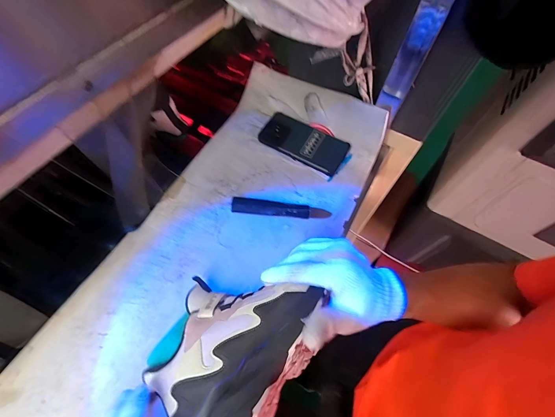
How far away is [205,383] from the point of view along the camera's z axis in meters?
0.309

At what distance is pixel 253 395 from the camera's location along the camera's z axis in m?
0.297

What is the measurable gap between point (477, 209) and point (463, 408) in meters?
0.612

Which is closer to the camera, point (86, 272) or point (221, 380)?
point (221, 380)

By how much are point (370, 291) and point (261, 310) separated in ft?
0.418

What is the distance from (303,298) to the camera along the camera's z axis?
34.6 cm

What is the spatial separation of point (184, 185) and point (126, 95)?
0.642ft

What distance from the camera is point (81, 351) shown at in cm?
38.5

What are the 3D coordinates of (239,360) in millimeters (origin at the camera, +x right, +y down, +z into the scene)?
(-41, 164, 319)

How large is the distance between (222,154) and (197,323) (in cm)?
30.6

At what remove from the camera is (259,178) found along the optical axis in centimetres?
53.5

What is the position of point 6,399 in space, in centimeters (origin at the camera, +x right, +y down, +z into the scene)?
(-32.7, 23.0, 35.7)

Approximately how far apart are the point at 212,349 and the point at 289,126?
16.30 inches

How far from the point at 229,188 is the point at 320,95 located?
0.855ft

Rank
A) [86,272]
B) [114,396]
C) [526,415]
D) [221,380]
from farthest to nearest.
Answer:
1. [86,272]
2. [114,396]
3. [221,380]
4. [526,415]

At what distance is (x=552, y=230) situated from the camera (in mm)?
674

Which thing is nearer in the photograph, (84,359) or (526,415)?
(526,415)

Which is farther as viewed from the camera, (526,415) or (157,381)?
(157,381)

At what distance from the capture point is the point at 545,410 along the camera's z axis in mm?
195

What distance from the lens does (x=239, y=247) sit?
1.543ft

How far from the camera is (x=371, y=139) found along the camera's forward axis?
1.783 ft

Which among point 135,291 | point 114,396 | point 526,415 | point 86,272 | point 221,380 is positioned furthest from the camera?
point 86,272

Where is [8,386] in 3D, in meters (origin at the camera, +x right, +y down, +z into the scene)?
(-0.331, 0.219, 0.362)
